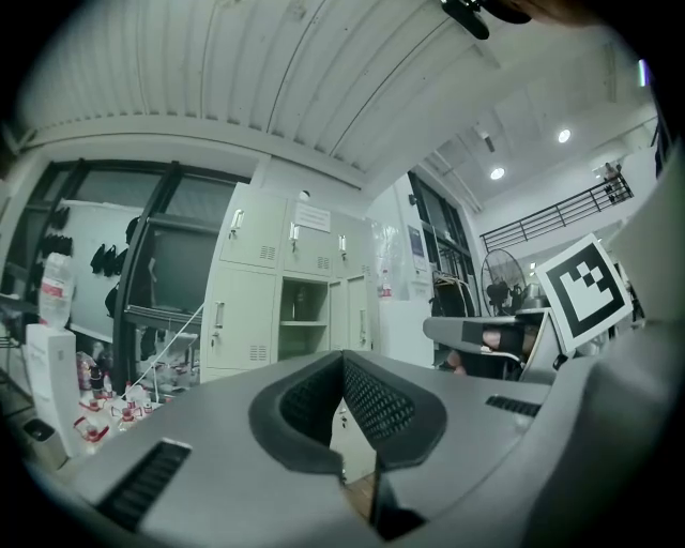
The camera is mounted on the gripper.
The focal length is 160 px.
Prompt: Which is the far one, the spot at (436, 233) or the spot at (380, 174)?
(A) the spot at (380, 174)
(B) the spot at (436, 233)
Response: (B) the spot at (436, 233)

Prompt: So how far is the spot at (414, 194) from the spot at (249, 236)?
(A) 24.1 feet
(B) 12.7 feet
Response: (B) 12.7 feet

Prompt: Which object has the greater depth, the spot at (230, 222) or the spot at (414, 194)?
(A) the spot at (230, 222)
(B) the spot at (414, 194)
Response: (B) the spot at (414, 194)

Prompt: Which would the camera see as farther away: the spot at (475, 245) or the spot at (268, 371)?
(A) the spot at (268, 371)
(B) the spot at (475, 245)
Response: (B) the spot at (475, 245)

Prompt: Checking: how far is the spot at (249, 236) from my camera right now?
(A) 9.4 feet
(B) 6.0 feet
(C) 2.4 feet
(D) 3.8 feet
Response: (C) 2.4 feet

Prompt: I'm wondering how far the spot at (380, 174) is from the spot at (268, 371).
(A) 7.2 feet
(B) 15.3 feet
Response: (A) 7.2 feet

